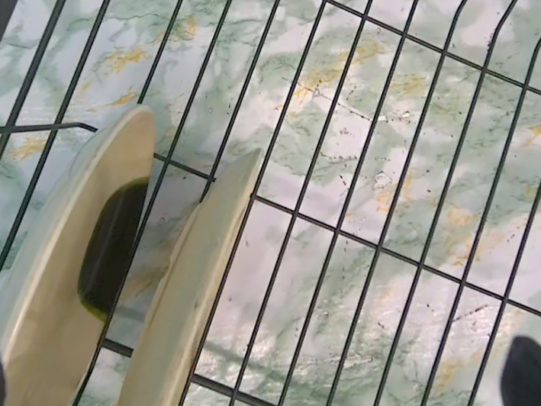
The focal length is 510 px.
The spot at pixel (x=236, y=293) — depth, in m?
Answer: 0.329 metres
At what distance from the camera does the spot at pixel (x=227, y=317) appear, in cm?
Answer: 33.1 centimetres
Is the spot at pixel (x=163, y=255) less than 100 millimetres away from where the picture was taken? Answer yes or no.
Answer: No
